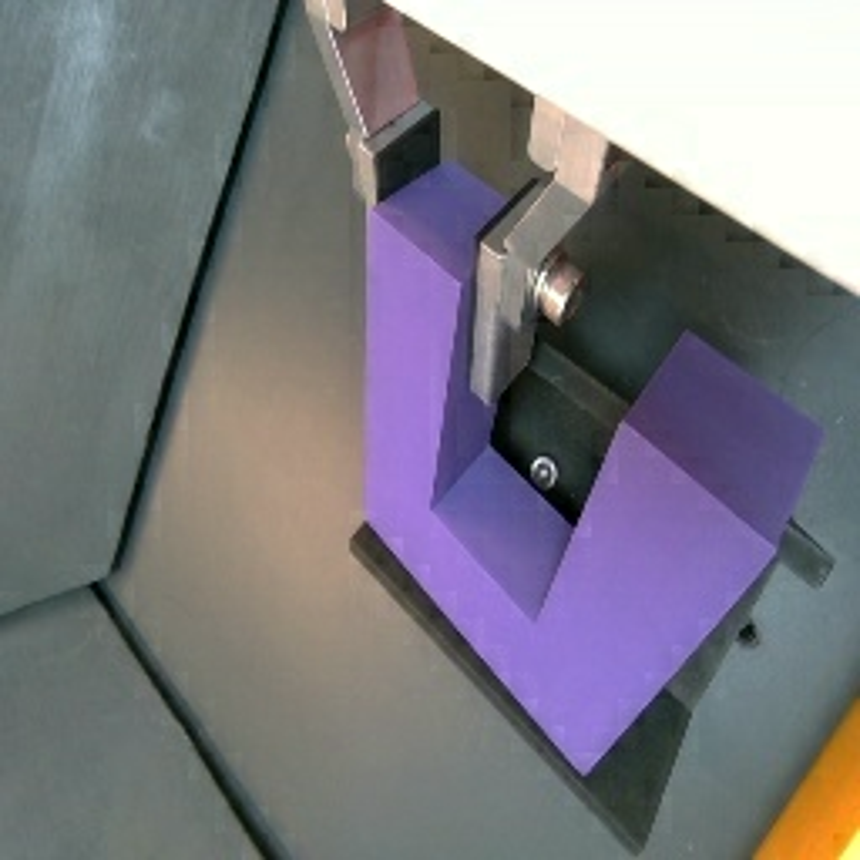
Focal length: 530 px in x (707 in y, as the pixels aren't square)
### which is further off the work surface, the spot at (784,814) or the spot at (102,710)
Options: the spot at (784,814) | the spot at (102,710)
the spot at (102,710)

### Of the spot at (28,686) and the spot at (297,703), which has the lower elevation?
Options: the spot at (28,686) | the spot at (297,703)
the spot at (297,703)

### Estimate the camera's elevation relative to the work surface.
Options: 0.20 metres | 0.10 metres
0.20 metres

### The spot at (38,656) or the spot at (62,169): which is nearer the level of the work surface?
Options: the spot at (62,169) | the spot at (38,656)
the spot at (38,656)

